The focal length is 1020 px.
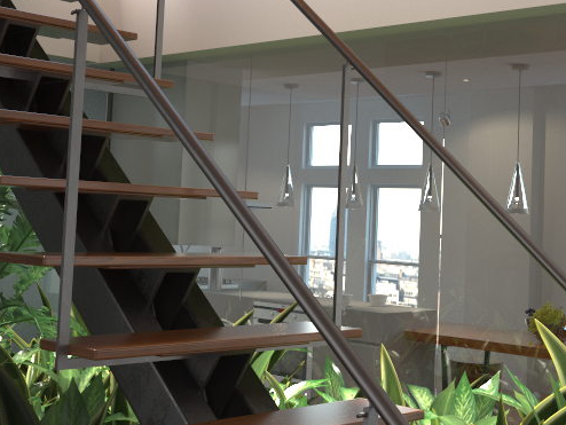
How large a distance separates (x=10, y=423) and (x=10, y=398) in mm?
62

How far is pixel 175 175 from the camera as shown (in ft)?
17.7

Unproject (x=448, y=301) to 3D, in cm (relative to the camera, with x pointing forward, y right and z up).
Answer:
(411, 67, -36)

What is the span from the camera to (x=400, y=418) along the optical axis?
4.66ft

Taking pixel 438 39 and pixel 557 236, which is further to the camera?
pixel 438 39

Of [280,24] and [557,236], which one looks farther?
[280,24]

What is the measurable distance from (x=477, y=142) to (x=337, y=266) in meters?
1.64

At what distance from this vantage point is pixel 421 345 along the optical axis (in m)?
4.20

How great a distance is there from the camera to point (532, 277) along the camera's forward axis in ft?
12.6

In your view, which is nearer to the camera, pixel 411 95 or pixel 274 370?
pixel 411 95

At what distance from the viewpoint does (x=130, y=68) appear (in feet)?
6.21

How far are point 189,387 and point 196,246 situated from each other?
302 centimetres

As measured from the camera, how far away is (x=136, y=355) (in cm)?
204

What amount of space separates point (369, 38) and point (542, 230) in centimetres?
122

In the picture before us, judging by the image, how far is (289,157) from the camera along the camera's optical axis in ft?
15.7

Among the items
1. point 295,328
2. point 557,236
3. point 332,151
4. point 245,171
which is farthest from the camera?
point 245,171

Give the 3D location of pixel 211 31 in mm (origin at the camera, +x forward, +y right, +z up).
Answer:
(5010, -354, 896)

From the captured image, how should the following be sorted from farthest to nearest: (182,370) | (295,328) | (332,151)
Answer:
(332,151) > (295,328) > (182,370)

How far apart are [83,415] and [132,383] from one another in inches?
29.0

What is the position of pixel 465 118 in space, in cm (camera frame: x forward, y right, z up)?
(407, 74, 38)

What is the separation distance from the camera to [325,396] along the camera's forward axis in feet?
11.9

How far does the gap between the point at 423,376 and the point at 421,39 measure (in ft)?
4.60

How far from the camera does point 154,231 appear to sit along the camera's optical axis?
2657 mm
